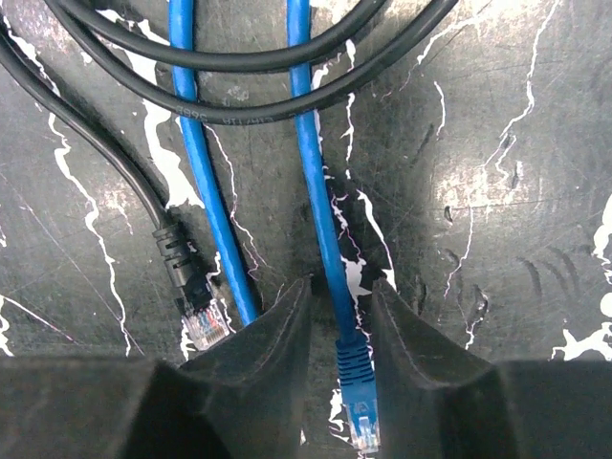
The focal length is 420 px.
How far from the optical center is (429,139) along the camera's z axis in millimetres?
127

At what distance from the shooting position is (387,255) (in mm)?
144

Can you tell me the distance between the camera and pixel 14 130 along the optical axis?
0.497 feet

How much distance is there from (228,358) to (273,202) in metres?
0.07

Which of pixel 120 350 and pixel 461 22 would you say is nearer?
pixel 461 22

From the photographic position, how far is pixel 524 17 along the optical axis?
0.11 metres

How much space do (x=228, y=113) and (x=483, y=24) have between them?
0.08 meters

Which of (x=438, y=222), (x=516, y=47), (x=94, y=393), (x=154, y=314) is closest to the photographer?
(x=94, y=393)

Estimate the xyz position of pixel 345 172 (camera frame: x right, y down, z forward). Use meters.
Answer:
(0.013, -0.019, 0.136)

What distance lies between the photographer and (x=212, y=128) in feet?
0.45

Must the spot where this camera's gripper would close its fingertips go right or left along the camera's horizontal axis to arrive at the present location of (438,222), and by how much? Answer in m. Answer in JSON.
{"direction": "right", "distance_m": 0.038}

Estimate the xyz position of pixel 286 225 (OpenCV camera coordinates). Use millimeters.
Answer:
(-7, -2, 147)

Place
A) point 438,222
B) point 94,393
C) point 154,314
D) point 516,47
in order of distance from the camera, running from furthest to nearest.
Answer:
point 154,314 → point 438,222 → point 516,47 → point 94,393

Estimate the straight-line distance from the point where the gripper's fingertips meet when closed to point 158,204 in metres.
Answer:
0.06

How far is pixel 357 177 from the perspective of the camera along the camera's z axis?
0.14 m

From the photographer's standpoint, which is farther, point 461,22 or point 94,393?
point 461,22

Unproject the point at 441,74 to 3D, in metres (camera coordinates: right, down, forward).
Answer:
(0.040, -0.046, 0.119)

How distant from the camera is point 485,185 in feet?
0.42

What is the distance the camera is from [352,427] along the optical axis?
15.3 centimetres

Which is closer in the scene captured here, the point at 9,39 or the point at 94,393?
the point at 94,393

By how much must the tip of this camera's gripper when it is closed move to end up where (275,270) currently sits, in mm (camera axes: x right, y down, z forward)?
(-17, -4, 5)

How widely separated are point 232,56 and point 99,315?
0.12 m

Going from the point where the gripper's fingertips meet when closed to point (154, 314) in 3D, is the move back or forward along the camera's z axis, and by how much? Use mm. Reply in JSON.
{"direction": "forward", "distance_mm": 23}

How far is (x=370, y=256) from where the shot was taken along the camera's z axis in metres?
0.15

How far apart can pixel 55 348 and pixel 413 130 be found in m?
0.17

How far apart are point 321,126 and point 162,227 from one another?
0.216ft

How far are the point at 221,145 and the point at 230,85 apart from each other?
0.02m
